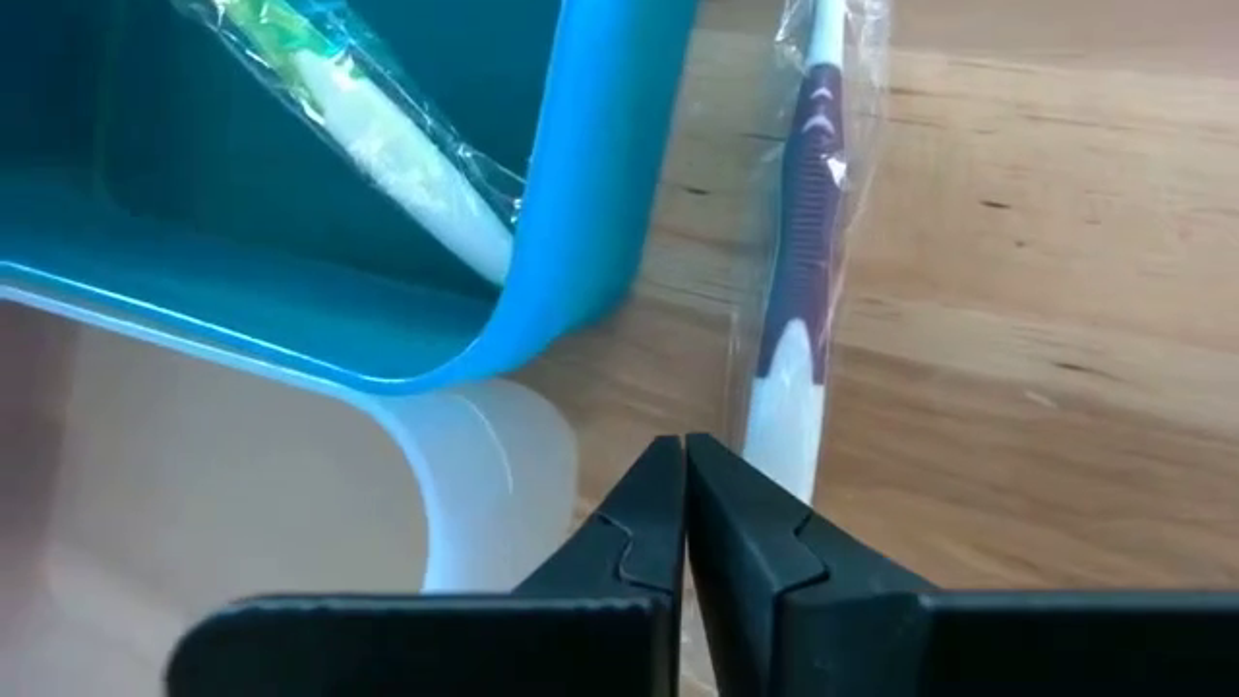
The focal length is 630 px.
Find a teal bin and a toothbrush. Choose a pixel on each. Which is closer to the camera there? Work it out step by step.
Teal bin: pixel (196, 223), depth: about 17.7 cm
Toothbrush: pixel (351, 107), depth: about 12.8 cm
Depths: 12.8 < 17.7
Closer: toothbrush
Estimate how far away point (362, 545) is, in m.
0.164
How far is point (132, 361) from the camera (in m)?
0.185
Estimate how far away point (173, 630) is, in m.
0.183
